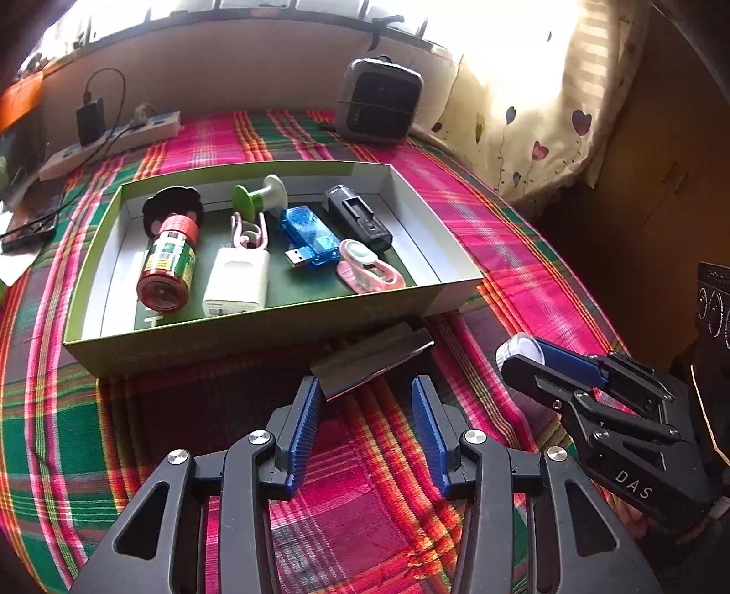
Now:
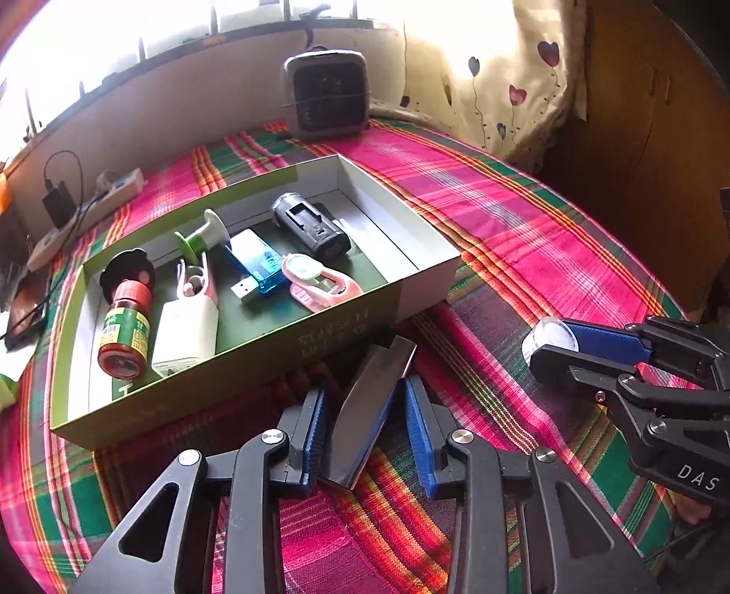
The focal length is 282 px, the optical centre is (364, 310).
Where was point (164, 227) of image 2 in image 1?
[218, 177]
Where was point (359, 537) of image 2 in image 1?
[379, 485]
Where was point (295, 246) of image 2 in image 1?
[342, 232]
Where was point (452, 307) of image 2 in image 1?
[462, 316]
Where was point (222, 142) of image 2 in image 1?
[264, 114]
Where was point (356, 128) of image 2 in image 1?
[394, 141]
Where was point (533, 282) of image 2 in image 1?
[523, 314]
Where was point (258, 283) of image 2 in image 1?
[314, 255]
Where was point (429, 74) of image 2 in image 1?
[467, 110]
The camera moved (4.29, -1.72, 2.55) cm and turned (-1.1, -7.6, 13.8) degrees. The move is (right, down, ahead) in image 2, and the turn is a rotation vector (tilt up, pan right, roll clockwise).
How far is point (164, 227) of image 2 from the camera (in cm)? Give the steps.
Same point in image 1: (218, 177)
Lens distortion: too large to triangulate
Depth ≈ 17.0 cm
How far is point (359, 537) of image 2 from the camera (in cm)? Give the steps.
Same point in image 1: (379, 485)
Lens distortion: too large to triangulate
Depth ≈ 8.6 cm
